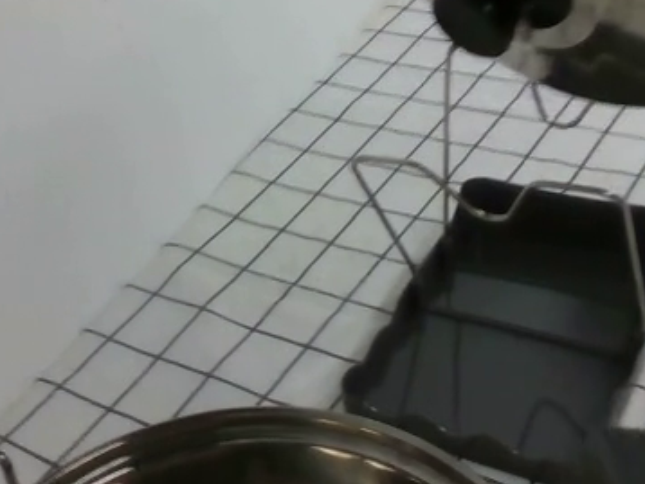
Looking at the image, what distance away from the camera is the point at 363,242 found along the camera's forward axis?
28.48 inches

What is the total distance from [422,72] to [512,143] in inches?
5.13

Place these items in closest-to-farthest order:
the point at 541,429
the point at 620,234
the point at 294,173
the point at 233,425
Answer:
the point at 233,425
the point at 541,429
the point at 620,234
the point at 294,173

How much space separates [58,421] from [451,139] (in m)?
0.357

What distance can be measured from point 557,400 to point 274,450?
0.215 m

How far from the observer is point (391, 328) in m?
0.648

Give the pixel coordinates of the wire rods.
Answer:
[447, 144]

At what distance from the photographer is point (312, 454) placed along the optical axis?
0.436 meters

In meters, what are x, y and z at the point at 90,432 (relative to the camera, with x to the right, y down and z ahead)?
(-0.131, 0.109, 0.610)

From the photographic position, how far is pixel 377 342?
637 mm

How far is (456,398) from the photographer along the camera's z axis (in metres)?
0.608

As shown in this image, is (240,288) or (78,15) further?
(240,288)

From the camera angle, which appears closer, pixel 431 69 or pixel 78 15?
pixel 78 15

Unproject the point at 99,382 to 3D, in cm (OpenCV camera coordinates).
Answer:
(-13.2, 8.4, 64.0)

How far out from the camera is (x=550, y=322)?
0.648 m

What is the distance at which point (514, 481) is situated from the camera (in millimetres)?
566

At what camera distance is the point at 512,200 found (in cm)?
70.9
